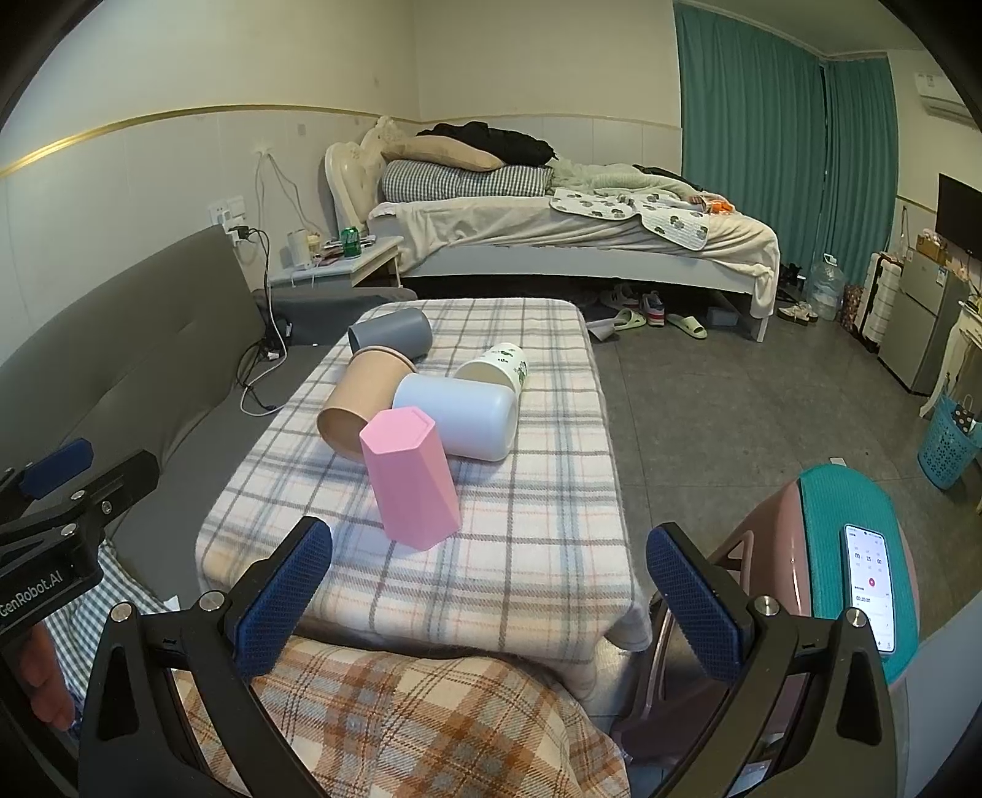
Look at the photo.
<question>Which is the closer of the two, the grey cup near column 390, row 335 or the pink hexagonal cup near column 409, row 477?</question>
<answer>The pink hexagonal cup</answer>
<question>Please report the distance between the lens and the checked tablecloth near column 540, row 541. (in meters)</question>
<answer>Around 0.280 meters</answer>
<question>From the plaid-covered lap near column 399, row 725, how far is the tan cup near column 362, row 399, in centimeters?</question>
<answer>Around 26.3 centimeters</answer>
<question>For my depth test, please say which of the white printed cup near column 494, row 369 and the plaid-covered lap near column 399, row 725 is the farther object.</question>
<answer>The white printed cup</answer>
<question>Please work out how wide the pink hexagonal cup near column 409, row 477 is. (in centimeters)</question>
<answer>Around 5.6 centimeters</answer>
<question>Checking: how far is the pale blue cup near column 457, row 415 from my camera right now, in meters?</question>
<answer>Around 0.322 meters</answer>
